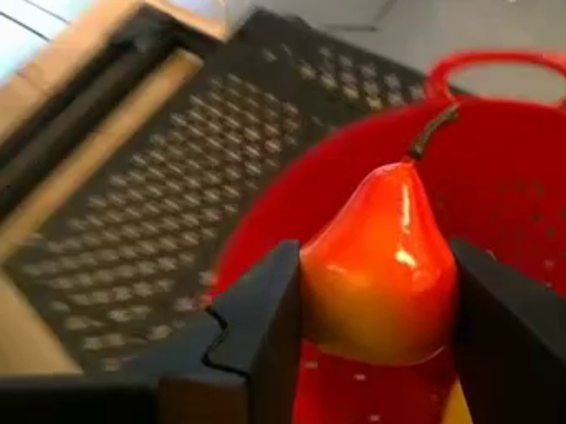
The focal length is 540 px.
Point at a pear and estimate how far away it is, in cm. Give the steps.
Pixel: (378, 265)
Endpoints: (318, 235), (441, 235)
Apparent span = 441 − 318 = 123 px
Real span ≈ 2.3 cm
Depth = focal length × real span ÷ apparent span = 540 × 2.3 ÷ 123 = 10.1 cm
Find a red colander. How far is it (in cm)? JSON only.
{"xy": [551, 189], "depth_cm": 18.1}
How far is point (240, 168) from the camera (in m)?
0.283
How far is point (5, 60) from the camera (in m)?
2.135
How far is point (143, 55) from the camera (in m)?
0.549
